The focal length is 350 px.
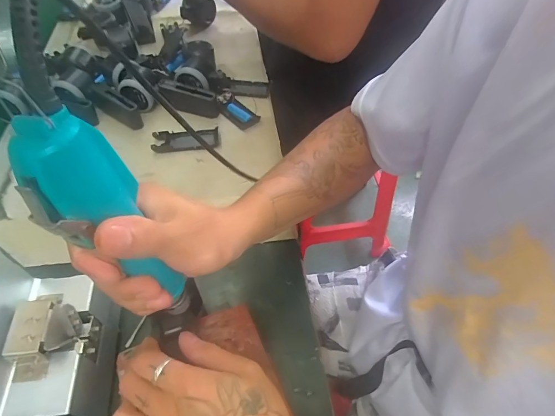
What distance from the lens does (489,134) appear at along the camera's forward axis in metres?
0.252

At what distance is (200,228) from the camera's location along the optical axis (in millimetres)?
245

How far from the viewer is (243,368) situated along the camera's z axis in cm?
27.2

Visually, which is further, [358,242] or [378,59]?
[358,242]

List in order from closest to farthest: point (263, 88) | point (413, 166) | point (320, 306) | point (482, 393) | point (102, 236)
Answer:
point (102, 236) < point (482, 393) < point (413, 166) < point (320, 306) < point (263, 88)

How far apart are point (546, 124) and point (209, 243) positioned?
0.752 ft

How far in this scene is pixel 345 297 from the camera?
557mm

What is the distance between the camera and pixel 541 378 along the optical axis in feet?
0.770

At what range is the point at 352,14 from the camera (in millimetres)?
492

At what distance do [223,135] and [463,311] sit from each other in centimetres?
41.4

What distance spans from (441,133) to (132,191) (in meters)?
0.254

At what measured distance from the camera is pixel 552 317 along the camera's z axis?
0.223 meters

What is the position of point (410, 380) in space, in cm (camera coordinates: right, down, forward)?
(16.1, 21.0, 41.6)

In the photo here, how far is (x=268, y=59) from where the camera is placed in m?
0.849

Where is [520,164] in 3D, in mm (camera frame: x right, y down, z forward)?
(161, -28, 236)

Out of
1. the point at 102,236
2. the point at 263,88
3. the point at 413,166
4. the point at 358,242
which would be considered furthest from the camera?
the point at 358,242

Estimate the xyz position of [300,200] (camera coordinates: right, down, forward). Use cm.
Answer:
(2.2, -0.7, 34.3)

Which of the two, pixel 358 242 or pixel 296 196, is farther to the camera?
pixel 358 242

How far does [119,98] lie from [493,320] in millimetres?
591

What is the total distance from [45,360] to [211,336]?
0.137 meters

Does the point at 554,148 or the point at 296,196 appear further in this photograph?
the point at 296,196

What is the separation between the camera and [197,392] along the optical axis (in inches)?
9.57

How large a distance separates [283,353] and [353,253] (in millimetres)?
931
